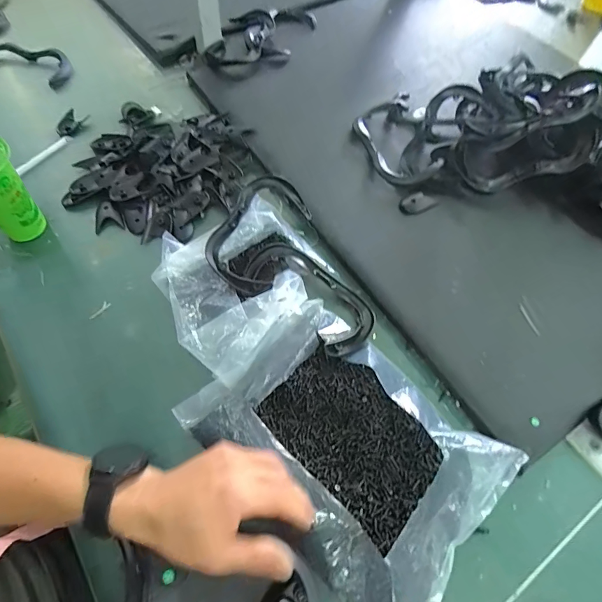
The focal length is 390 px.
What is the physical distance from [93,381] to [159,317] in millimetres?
109

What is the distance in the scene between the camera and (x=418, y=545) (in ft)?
1.211

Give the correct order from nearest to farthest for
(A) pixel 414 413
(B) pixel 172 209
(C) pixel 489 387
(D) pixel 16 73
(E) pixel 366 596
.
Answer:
(E) pixel 366 596 → (A) pixel 414 413 → (C) pixel 489 387 → (B) pixel 172 209 → (D) pixel 16 73

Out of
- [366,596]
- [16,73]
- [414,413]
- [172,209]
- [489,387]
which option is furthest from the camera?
[16,73]

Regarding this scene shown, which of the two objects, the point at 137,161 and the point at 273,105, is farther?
the point at 273,105

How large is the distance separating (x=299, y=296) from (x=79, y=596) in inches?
17.06

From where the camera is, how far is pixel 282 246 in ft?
1.801

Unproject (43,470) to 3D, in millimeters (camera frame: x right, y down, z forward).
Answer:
(-219, 143, 320)

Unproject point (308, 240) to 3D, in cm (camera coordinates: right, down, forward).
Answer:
(1.0, -9.0, 58.0)

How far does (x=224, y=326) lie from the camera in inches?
18.68

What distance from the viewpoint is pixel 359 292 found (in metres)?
0.536

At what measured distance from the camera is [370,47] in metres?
0.799

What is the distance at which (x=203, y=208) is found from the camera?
0.592 meters

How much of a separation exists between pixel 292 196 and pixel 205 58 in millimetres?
395

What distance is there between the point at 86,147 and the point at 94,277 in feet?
0.849

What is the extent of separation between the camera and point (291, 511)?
320 millimetres

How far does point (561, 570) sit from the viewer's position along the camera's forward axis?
40.1cm

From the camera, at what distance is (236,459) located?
33.9 centimetres

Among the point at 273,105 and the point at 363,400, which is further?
the point at 273,105

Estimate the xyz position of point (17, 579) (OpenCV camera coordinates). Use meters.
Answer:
(-0.294, 0.288, 0.391)

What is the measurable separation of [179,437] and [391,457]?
0.240 m

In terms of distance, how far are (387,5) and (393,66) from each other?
0.221 m
